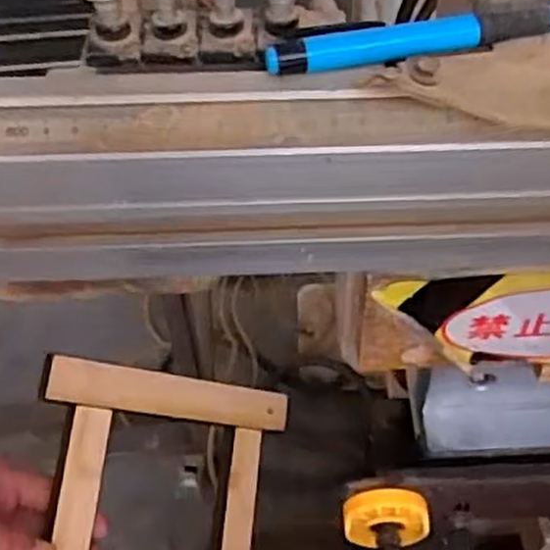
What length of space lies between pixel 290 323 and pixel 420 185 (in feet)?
4.67

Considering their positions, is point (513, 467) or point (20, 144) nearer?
point (20, 144)

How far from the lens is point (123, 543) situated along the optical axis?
1.49 meters

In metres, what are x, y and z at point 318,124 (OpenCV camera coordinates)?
(0.015, -0.053, 0.267)

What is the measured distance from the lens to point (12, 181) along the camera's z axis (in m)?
0.28

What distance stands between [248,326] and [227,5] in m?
1.47

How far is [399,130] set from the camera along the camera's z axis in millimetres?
267

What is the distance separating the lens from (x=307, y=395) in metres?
1.62

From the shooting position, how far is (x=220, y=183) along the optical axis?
0.28m

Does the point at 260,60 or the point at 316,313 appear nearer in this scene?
the point at 260,60

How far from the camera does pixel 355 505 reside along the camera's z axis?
0.45 metres

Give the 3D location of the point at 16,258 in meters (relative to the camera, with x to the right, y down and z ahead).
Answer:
(-0.103, -0.007, 0.312)

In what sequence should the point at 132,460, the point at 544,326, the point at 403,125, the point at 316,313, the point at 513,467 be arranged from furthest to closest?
the point at 316,313
the point at 132,460
the point at 513,467
the point at 544,326
the point at 403,125

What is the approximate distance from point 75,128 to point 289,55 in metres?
0.08

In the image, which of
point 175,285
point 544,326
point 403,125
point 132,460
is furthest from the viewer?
point 132,460

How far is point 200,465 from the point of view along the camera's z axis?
1.47 m

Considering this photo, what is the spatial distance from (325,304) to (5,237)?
61.15 inches

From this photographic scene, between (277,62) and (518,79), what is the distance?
8.6 centimetres

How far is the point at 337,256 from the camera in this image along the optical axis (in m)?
0.31

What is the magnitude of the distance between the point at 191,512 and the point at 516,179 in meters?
1.32

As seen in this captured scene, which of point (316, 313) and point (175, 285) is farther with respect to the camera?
point (316, 313)

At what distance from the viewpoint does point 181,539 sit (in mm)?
1484

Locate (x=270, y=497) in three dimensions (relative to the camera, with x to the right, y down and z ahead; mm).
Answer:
(-8, 405, 1456)
